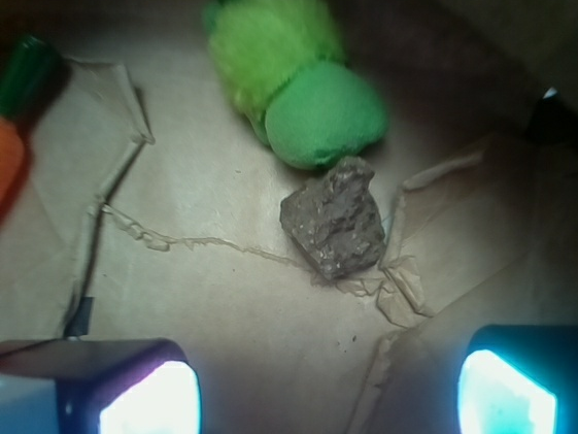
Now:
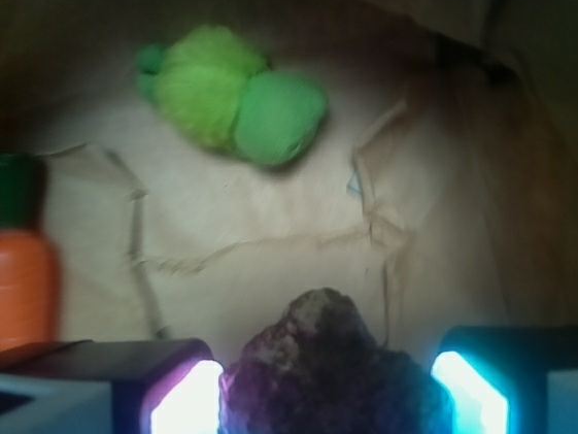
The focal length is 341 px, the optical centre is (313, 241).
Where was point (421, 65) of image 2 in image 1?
[509, 132]
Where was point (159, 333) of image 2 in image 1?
[82, 300]
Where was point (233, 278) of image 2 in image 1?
[196, 276]
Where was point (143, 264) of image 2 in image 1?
[105, 215]
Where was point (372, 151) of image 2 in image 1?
[419, 199]
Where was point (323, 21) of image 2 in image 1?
[418, 42]
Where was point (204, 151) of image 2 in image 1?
[234, 124]
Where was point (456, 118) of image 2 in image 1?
[528, 205]
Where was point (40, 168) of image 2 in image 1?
[63, 71]
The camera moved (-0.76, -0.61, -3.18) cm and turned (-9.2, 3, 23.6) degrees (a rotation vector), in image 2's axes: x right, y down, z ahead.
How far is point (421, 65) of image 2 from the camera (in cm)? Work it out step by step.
Same point in image 1: (509, 132)
Lens distortion: too large to triangulate
Estimated depth ≈ 15.0 cm
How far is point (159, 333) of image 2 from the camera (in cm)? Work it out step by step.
Same point in image 1: (82, 300)
Lens distortion: too large to triangulate
Estimated depth ≈ 15.0 cm
